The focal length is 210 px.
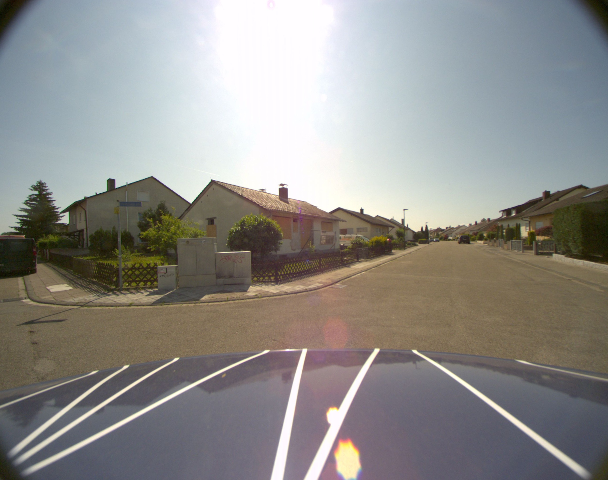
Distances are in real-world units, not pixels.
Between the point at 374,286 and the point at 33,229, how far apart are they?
61.4 metres

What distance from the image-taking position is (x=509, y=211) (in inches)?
1756

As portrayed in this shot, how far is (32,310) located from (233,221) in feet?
32.8

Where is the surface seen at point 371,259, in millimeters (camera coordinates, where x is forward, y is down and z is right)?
(16570, 1291, 5150)

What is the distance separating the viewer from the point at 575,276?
848 cm

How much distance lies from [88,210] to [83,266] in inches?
803

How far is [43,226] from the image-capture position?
39144 millimetres

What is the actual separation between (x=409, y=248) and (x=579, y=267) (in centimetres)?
2129

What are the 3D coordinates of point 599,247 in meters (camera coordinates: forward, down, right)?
(9.57, 0.24, 13.18)

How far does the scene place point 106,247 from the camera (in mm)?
17667

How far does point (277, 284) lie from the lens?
765cm

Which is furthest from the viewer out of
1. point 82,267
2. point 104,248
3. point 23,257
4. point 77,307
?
point 104,248

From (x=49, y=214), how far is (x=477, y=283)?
65.5 meters

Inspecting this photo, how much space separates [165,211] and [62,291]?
15741 millimetres

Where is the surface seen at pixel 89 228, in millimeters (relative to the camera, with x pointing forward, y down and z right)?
(23258, -1518, -23499)

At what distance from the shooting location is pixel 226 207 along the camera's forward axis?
49.9 feet

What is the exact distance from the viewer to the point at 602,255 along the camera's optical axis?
31.6ft

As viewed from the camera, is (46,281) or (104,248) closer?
(46,281)

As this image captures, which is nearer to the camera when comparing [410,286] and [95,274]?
[410,286]

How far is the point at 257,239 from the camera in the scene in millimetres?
10258

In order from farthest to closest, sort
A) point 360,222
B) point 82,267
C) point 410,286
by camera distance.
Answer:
point 360,222 → point 82,267 → point 410,286

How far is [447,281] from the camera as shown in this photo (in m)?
8.05

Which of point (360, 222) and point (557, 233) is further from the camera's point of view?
point (360, 222)
